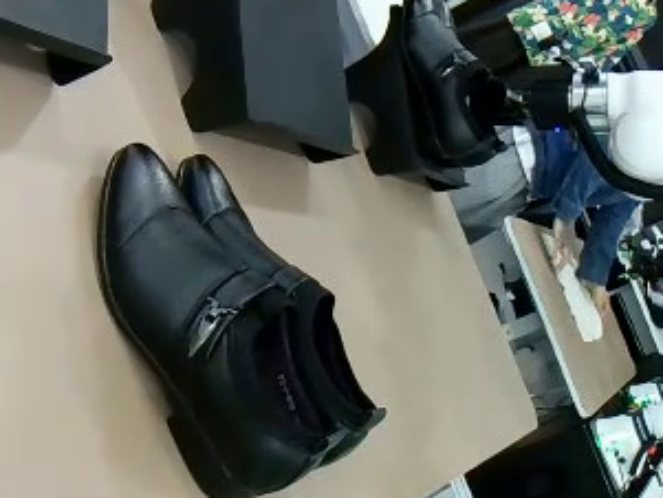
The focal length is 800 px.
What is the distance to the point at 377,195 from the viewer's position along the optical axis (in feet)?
3.52

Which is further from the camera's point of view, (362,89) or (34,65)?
(362,89)

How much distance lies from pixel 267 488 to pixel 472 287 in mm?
777

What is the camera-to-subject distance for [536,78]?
109.5 centimetres

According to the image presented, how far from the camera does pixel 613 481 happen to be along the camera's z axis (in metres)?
2.05

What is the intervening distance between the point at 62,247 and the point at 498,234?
1828 millimetres

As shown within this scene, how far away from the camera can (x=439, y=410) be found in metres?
0.93

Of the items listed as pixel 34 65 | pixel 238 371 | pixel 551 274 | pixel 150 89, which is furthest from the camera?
pixel 551 274

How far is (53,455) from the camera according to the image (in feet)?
1.46

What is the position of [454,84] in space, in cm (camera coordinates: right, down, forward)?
(16.4, -22.7, 107.5)

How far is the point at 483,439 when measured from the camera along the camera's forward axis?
1.01 meters

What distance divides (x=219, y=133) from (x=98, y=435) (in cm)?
37.2

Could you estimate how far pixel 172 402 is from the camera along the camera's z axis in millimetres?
551

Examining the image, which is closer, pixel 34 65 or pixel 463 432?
pixel 34 65

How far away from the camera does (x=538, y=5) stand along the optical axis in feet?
10.33

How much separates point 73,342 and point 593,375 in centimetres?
203.5

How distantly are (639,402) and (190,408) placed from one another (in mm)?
2286

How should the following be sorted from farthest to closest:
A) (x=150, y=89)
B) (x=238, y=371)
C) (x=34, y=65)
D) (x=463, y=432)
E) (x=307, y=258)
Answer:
(x=463, y=432), (x=307, y=258), (x=150, y=89), (x=34, y=65), (x=238, y=371)

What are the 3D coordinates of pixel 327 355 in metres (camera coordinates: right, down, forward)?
(-0.004, 0.079, 0.593)

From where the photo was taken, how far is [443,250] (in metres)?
1.21

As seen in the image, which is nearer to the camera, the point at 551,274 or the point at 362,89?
the point at 362,89

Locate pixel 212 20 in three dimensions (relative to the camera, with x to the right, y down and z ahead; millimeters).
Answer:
(-117, -215, 735)

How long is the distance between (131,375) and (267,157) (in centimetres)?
36.3
